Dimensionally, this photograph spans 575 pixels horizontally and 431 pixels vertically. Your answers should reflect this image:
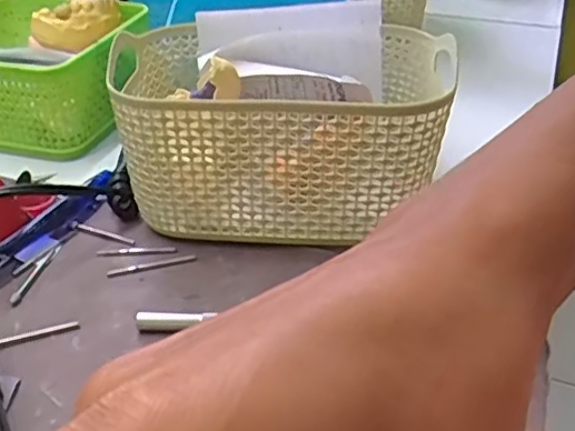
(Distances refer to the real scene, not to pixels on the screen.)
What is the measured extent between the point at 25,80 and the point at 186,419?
13.64 inches

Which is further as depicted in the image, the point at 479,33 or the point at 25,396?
the point at 479,33

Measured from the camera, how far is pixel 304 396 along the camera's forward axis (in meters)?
0.109

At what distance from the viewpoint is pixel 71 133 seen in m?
0.421

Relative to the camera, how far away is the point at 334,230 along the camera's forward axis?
333 mm

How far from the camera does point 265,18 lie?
0.381 meters

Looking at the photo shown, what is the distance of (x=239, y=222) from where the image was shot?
334 millimetres

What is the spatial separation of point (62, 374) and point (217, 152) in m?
0.119

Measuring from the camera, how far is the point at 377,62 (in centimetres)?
38.9

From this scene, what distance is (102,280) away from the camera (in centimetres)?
32.3

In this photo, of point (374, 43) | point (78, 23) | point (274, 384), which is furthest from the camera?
point (78, 23)

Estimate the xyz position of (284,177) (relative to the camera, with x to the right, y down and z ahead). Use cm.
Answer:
(-0.2, -1.8, 31.7)

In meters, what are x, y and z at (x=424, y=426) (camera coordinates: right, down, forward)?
(0.023, 0.036, 0.116)

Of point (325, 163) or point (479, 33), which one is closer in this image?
point (325, 163)

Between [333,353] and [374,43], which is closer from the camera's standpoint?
[333,353]

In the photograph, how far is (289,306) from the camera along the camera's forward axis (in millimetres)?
131

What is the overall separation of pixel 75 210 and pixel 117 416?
0.271 m

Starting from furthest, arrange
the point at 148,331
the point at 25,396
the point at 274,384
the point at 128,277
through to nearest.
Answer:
the point at 128,277 → the point at 148,331 → the point at 25,396 → the point at 274,384

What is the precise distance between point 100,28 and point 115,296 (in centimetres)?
23.0

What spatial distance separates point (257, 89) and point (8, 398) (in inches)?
8.75

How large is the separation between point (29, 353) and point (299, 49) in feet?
0.717

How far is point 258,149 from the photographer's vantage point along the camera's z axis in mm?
310

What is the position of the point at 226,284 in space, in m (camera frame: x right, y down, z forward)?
(-0.029, 0.033, 0.321)
